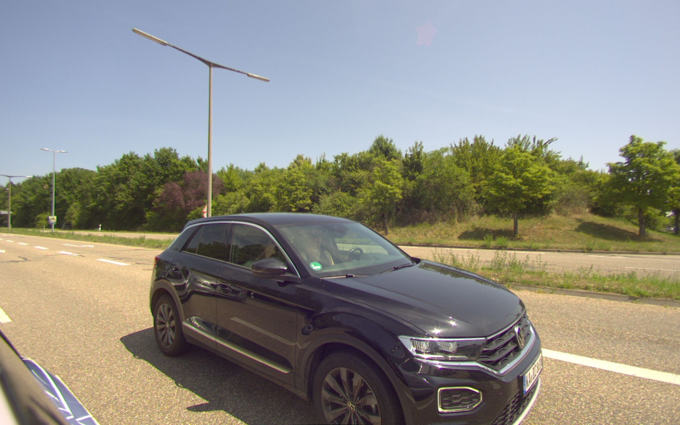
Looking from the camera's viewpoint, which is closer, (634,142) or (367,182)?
(634,142)

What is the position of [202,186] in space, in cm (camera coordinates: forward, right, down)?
(4748, -1777, -319)

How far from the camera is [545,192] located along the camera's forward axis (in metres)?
23.3

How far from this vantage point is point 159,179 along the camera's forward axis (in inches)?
2173

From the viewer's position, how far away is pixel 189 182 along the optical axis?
47.4 meters

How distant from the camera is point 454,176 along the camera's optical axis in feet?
96.7

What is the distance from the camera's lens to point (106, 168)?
6915 cm

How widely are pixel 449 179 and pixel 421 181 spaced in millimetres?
2463

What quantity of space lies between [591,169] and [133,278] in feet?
122

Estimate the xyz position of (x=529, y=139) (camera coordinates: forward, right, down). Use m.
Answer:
(37.00, 20.40, -7.35)

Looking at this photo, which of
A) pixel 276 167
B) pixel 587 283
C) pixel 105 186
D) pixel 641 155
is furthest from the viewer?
pixel 105 186

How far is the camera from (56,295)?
7.07m

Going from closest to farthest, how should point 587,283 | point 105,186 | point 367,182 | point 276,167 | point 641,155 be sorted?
point 587,283
point 641,155
point 367,182
point 276,167
point 105,186

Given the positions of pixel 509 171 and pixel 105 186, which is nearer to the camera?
pixel 509 171

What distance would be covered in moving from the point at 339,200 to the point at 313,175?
464 centimetres

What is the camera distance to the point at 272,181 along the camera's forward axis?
3959 centimetres

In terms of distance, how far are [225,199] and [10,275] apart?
33608 mm

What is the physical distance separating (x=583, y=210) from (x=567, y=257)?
2116 cm

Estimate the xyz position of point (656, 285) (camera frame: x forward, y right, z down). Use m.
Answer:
(6.47, 5.89, 1.33)

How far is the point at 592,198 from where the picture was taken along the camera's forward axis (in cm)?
2806

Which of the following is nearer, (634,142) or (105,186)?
(634,142)

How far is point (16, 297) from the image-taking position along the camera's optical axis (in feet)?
22.7

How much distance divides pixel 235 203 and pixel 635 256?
39.4 metres
